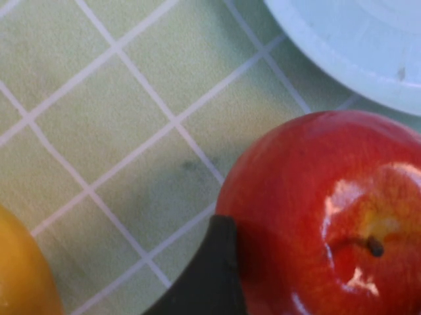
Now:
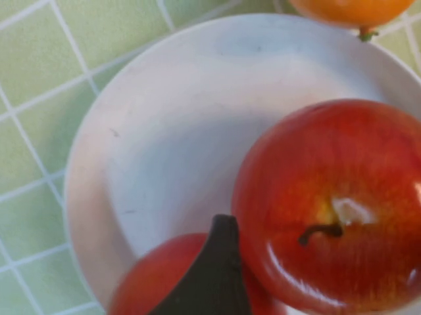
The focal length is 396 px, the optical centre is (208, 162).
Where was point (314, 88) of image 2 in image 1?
out of view
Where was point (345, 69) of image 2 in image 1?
out of view
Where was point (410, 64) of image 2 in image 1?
out of view
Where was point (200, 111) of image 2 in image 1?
out of view
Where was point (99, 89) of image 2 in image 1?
out of view
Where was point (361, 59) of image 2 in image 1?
out of view
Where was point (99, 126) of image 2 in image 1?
out of view
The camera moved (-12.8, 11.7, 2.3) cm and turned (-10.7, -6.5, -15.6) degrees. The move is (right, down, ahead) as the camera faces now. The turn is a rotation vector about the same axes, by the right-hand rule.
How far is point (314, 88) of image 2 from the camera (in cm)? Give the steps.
Same point in image 1: out of view, so can't triangulate
Depth by eye ≈ 18.5 cm
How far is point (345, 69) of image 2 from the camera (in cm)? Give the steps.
Same point in image 1: out of view, so can't triangulate
Depth by eye ≈ 18.0 cm
